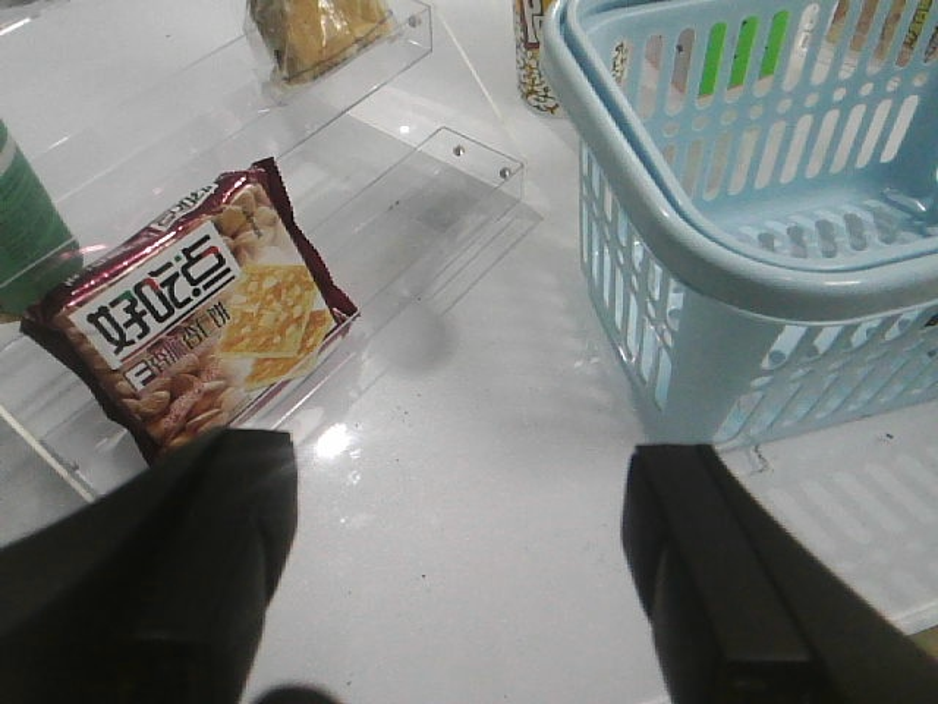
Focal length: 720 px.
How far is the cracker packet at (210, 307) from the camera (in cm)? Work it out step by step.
Real span ≈ 13.8 cm
Edge pixels: (88, 386), (310, 244)
Apparent span = √((310 - 88)² + (386 - 244)²) = 264 px
Distance from the camera = focal length · real span / apparent span = 720 · 13.8 / 264 = 37.6 cm
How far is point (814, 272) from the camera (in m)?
0.244
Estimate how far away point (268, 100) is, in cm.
44.6
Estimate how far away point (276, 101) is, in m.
0.442
